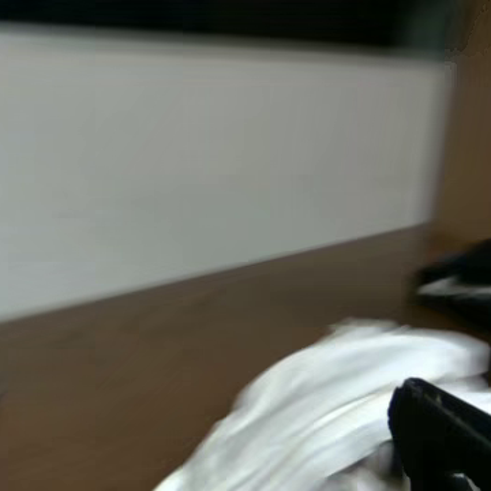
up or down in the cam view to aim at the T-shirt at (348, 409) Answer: Down
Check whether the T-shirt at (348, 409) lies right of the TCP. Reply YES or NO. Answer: YES
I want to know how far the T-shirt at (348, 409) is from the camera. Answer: 12.5in
